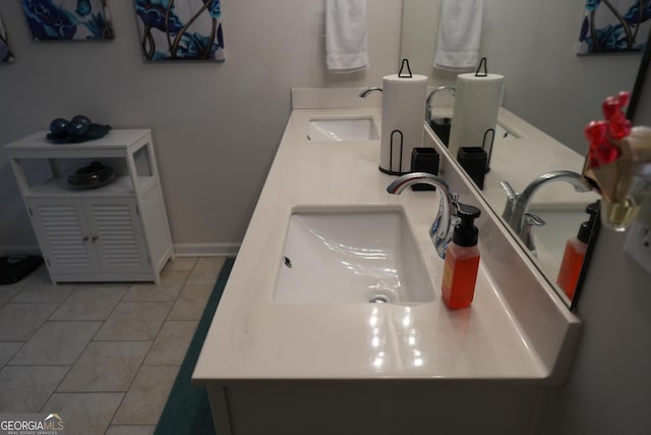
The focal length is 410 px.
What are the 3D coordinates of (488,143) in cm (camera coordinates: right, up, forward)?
(44, 20, 111)

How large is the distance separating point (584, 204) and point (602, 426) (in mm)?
326

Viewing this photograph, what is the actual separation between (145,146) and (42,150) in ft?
1.62

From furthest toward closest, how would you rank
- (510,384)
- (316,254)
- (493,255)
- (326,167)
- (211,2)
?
(211,2) > (326,167) > (316,254) > (493,255) > (510,384)

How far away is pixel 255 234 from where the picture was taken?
1044mm

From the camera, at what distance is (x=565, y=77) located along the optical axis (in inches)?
29.7

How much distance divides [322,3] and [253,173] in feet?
3.28

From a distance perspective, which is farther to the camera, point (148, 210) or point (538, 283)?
point (148, 210)

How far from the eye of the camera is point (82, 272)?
7.61 ft

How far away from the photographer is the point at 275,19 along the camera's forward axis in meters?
2.13

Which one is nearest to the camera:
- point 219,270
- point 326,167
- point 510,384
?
point 510,384

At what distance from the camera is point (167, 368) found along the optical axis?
5.84 ft

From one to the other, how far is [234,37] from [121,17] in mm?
580

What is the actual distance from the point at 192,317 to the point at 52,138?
1.16 metres

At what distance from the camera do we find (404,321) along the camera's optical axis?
75 cm

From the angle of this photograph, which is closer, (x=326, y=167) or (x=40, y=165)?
(x=326, y=167)

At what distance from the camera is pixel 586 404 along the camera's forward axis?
592 mm

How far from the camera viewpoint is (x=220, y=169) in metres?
2.48

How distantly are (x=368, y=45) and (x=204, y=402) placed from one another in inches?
73.2

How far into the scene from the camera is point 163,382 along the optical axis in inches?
67.2

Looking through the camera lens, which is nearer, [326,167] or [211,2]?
[326,167]

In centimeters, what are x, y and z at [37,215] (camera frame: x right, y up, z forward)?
(-152, 1, 218)

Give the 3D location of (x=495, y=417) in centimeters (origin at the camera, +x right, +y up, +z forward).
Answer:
(29, -34, 71)
